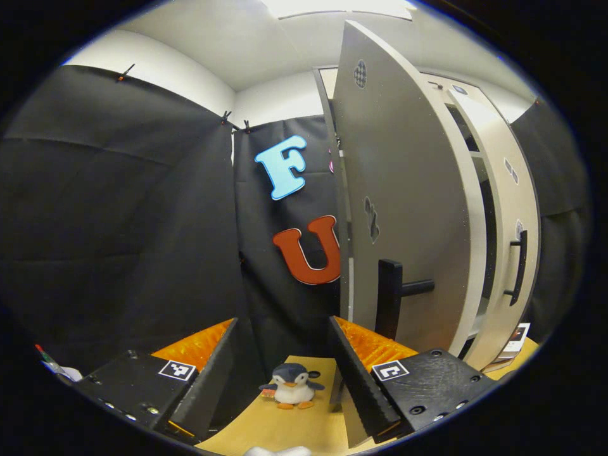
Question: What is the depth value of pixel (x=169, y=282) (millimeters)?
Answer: ~521 millimeters

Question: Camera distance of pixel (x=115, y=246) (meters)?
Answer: ~0.370 meters

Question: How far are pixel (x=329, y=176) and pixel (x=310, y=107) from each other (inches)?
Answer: ~24.8 inches

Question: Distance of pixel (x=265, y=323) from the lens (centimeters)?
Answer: ~92.6 centimeters

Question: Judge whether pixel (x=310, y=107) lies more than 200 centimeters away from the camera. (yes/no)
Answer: No

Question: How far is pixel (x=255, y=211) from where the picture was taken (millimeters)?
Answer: ~903 millimeters

